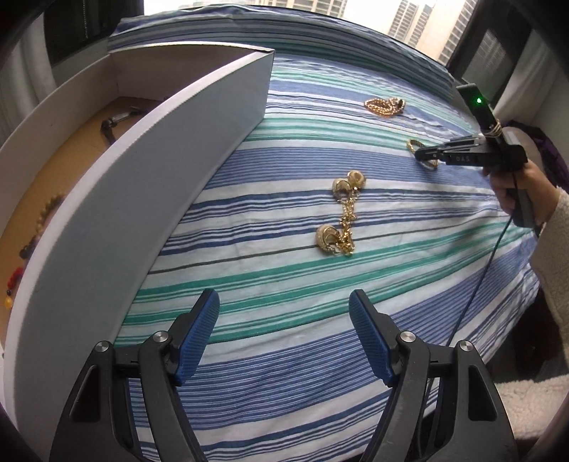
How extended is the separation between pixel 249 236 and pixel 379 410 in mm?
192

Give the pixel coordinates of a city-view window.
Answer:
(419, 21)

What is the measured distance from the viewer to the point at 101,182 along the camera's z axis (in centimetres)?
7.7

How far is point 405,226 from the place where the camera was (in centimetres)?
22.2

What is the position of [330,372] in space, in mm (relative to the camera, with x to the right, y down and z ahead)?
(36, 104, 141)

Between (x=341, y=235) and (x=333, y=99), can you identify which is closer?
(x=341, y=235)

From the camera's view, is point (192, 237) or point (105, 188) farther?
point (192, 237)

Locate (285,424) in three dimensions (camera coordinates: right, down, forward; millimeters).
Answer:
(2, 140, 118)

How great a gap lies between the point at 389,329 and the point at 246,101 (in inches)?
8.88

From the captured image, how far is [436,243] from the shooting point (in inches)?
8.65

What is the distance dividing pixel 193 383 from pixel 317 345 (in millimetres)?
98

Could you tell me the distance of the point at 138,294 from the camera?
14.4 cm

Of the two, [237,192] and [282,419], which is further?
[237,192]

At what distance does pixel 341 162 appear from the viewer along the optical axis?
0.250 meters

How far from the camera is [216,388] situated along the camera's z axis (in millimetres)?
124

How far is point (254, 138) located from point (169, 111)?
154mm

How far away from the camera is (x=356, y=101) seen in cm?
34.8

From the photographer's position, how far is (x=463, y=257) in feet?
0.720
